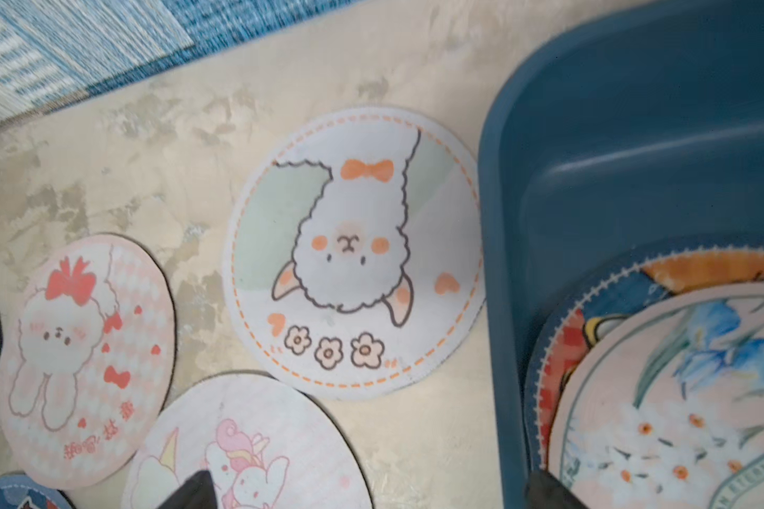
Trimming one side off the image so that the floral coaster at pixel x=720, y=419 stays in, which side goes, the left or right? left
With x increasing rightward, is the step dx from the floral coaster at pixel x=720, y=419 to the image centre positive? no
